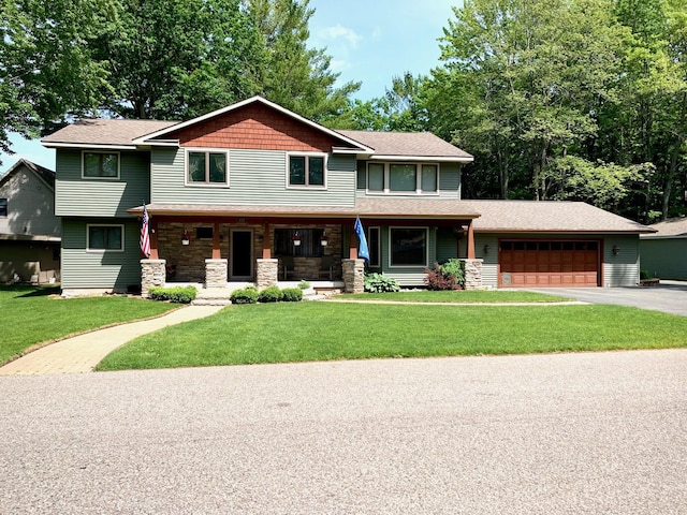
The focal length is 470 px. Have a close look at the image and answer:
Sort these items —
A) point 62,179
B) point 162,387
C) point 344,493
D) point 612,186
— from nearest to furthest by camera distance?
point 344,493 → point 162,387 → point 62,179 → point 612,186

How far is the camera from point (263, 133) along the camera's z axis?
62.1ft

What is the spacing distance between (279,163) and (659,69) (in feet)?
86.8

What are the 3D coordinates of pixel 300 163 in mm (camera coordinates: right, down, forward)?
(-1770, -3824, 19234)

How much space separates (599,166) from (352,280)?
21.4m

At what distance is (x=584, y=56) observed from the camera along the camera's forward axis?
29.2m

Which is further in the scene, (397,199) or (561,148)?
(561,148)

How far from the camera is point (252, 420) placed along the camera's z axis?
189 inches

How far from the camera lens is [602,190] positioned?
29.1 m

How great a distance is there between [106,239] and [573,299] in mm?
17707

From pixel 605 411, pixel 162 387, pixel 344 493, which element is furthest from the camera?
pixel 162 387

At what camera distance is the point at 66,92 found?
22234mm

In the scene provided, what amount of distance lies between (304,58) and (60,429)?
34602 millimetres

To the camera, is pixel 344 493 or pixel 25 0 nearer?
pixel 344 493

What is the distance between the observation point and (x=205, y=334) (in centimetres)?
956

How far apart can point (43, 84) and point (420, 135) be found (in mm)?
17954

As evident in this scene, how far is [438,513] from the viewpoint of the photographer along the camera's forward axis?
3074 millimetres

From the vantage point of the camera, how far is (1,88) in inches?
773

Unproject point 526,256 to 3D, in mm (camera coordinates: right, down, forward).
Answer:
(8619, -25, 22250)

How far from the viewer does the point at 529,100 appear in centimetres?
3016

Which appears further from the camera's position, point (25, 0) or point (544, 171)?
point (544, 171)

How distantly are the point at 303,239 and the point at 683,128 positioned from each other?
27316 mm

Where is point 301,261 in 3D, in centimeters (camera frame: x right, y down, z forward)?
(-186, 16, 2070)
